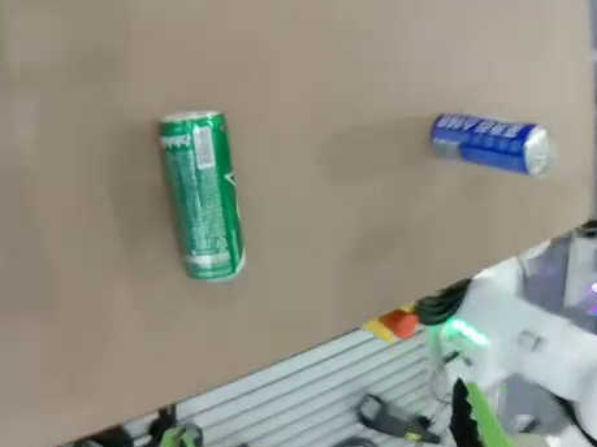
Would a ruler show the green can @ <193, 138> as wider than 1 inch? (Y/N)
Y
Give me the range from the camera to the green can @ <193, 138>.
About 12.8 inches.
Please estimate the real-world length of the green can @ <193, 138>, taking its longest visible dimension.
5.2 inches or so.
